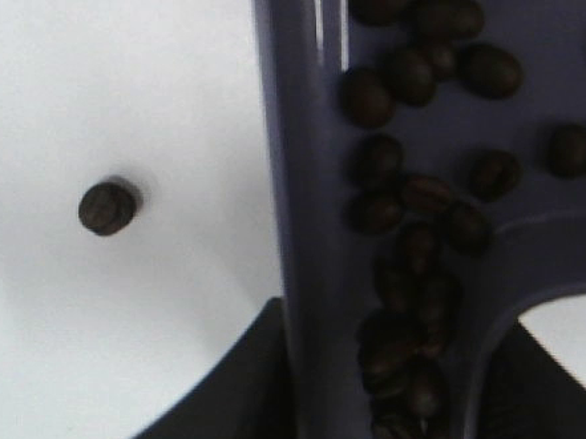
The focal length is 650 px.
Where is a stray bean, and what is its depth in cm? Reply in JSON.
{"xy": [105, 206], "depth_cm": 12.2}
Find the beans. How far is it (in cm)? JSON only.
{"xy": [425, 190], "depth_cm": 11.4}
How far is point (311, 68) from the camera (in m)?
0.110
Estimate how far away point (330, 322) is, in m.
0.120
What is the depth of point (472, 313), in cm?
11.4
